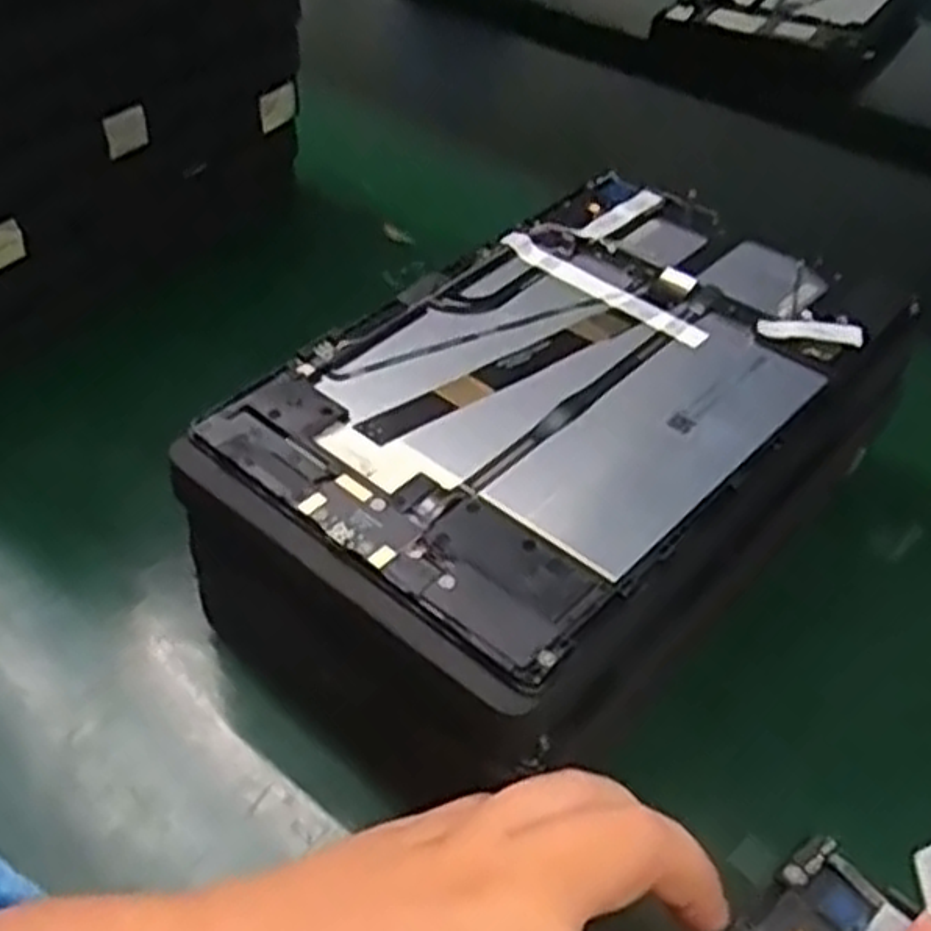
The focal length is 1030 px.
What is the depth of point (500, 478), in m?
0.362
